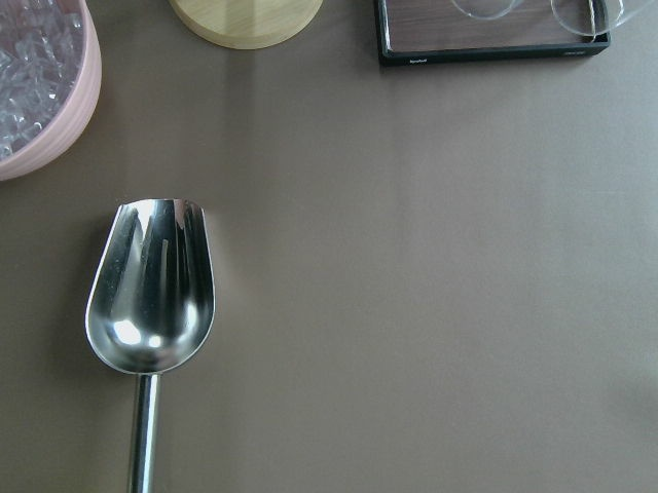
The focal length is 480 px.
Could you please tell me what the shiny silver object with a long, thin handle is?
A metal scoop

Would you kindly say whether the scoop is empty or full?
It's empty

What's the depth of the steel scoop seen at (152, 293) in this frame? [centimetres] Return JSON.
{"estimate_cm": 38.8}

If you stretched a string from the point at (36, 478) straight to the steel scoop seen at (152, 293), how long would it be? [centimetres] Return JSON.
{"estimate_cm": 17.9}

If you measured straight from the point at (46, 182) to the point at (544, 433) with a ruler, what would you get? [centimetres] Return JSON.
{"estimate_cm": 48.5}

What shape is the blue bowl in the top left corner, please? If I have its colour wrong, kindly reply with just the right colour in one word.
Pink

